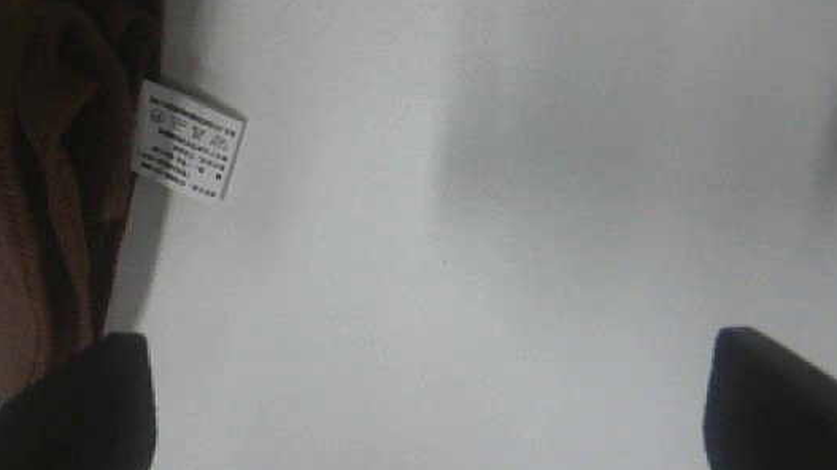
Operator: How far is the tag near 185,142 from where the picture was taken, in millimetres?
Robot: 212 millimetres
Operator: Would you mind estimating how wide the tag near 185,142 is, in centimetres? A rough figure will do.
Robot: 3 centimetres
